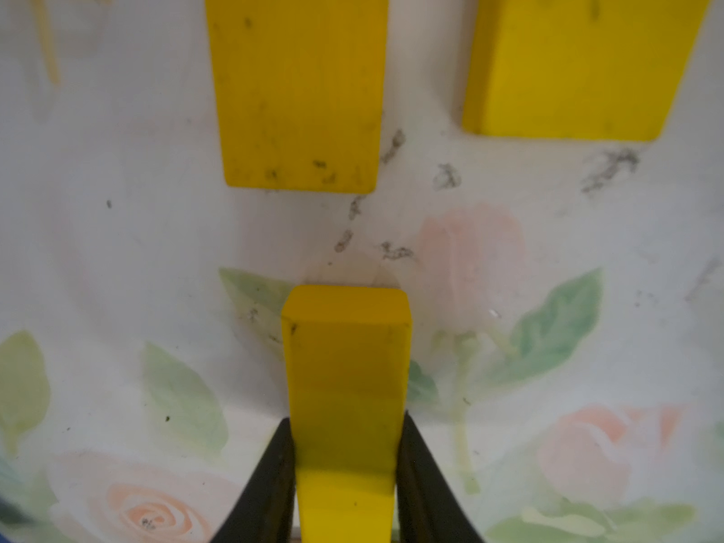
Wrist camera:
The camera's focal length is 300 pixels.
Q: Work out how far left or right the laid yellow blocks at 299,94 is from the claw. I need it in inches. Format: JSON Count left as positive.
A: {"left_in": 0.3}
Q: how much sideways and how much vertical for the gripper to target the yellow block at 347,348
I need it in inches. Format: JSON Count left and down as positive.
A: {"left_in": 0.0, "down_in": -1.6}
Q: To center the gripper's aim on the laid yellow blocks at 299,94, which vertical direction in the camera picture? Format: JSON
A: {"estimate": "up"}
